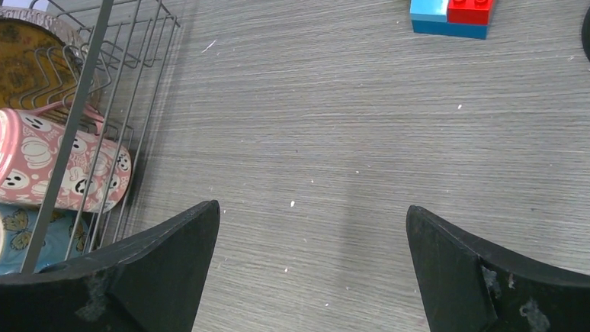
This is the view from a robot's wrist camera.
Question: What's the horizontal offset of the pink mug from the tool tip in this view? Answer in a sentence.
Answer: To be in line with the pink mug, the fingertips should slide 0.260 m left.

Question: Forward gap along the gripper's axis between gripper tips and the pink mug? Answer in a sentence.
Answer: Ignoring sideways offset, the pink mug is ahead of the fingertips along the approach axis by 0.131 m.

